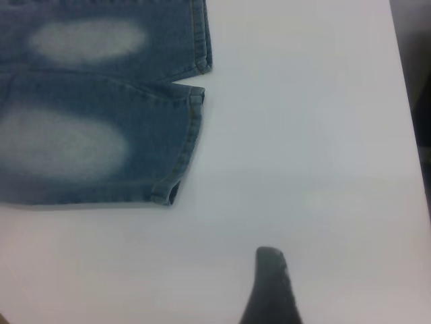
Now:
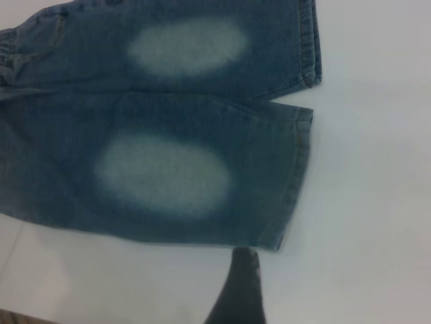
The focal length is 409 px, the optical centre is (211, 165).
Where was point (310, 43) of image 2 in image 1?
[202, 40]
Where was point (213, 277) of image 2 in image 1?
[106, 233]
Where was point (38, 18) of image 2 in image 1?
out of view
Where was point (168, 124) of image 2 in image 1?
[66, 100]
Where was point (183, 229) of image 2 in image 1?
[76, 192]
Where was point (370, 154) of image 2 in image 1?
[253, 123]
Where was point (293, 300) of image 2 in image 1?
[184, 246]
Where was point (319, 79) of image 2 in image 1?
[210, 67]
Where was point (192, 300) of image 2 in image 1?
[83, 256]
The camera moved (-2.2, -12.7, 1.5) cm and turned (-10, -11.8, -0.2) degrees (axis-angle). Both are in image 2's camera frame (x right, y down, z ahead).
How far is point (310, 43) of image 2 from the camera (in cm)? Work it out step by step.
Same point in image 1: (202, 40)
Lens distortion: small
With the camera's turn undone = (202, 40) rotated by (10, 11.8, 0.2) degrees = (290, -47)
Parallax in y = -47 − 43 = -90 px
Pixels from centre = -47 − 165 = -212 px
Depth = (focal length × move down − pixels from centre × move ahead) ÷ parallax = (409 × (-12.7) − (-212) × 1.5) ÷ (-90) = (-5194.3 − (-318)) ÷ (-90) = -4876.3 ÷ (-90) = 54.2 cm
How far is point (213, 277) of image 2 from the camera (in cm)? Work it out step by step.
Same point in image 1: (106, 233)
Lens distortion: small
With the camera's turn undone = (106, 233) rotated by (10, 11.8, 0.2) degrees = (193, 160)
Parallax in y = 160 − 277 = -117 px
Pixels from centre = 160 − 165 = -5 px
Depth = (focal length × move down − pixels from centre × move ahead) ÷ parallax = (409 × (-12.7) − (-5) × 1.5) ÷ (-117) = (-5194.3 − (-7.5)) ÷ (-117) = -5186.8 ÷ (-117) = 44.3 cm
